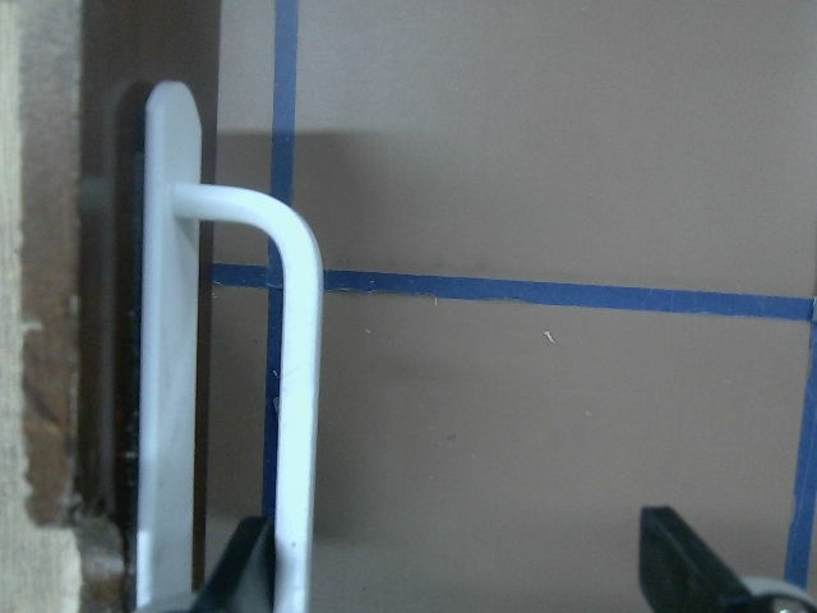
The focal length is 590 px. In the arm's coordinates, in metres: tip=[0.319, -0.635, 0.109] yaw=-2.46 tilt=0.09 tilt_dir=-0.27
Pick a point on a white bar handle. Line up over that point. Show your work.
White bar handle: at (296, 385)
Where the gripper would land: (452, 430)
Gap right in the image ≈ -0.034 m
Gap up in the image ≈ 0.043 m
Image right, in the arm's axes = (cos(yaw), sin(yaw)) = (cos(-2.46), sin(-2.46)) = (-0.777, -0.630)
Image up, in the arm's axes = (-sin(yaw), cos(yaw)) = (0.630, -0.777)
Move = gap right × image right + gap up × image up = -0.034 × (-0.777, -0.630) + 0.043 × (0.630, -0.777) = (0.054, -0.012) m
Target = tip + move = (0.319, -0.635) + (0.054, -0.012) = (0.373, -0.647) m
Distance to move = √(0.054² + (-0.012)²) = 0.055 m
Lined up to begin with (within 0.02 m)? 0.055 ≥ 0.02, so no
